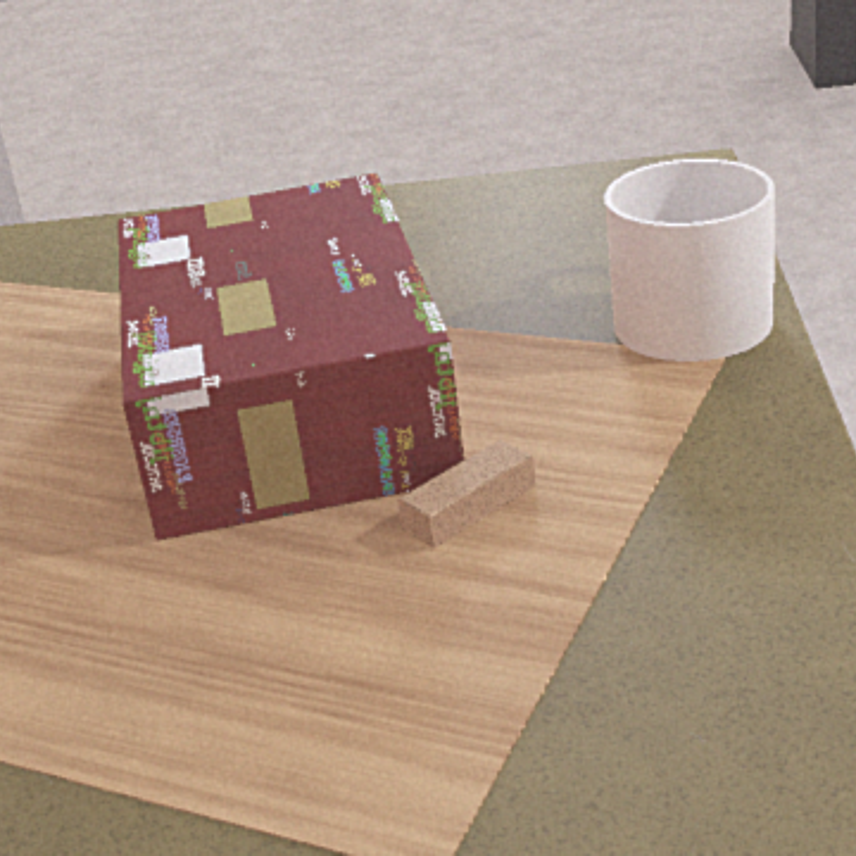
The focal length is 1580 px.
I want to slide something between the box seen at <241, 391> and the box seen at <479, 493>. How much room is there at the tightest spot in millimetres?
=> 7 mm.
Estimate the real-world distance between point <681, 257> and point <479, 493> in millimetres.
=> 164 mm.
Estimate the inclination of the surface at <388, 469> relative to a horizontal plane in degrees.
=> 90°.
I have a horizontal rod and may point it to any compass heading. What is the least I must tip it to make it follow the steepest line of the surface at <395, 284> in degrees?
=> 0°.
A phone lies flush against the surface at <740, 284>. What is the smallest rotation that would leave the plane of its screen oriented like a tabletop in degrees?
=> 89°.
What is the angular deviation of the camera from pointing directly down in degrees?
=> 59°.
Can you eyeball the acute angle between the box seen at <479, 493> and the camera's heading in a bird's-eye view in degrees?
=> 52°.
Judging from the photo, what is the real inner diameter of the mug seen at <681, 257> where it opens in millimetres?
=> 75 mm.
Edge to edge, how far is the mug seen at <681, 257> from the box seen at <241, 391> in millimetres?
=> 99 mm.
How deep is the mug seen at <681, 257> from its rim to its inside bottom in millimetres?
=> 70 mm.
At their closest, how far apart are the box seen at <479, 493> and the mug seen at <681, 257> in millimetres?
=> 119 mm.
